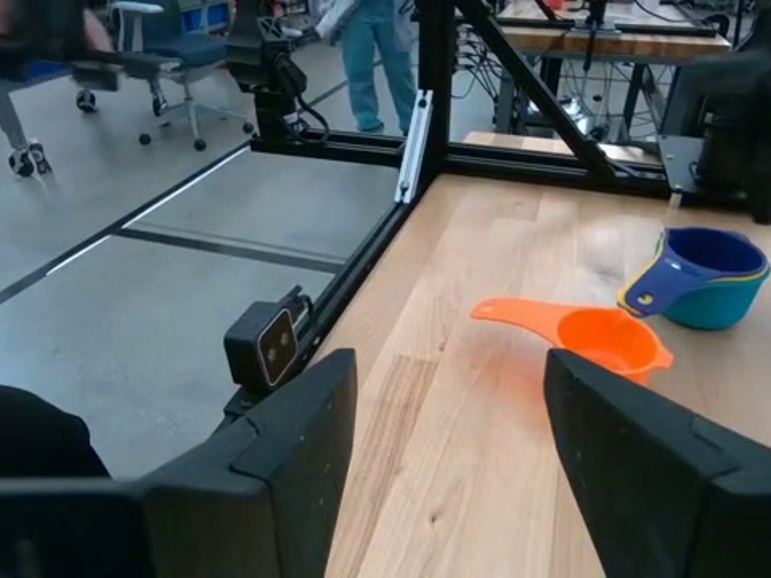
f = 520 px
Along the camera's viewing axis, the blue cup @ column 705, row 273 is 39.9 centimetres out.
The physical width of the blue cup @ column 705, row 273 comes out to 9.0 centimetres.
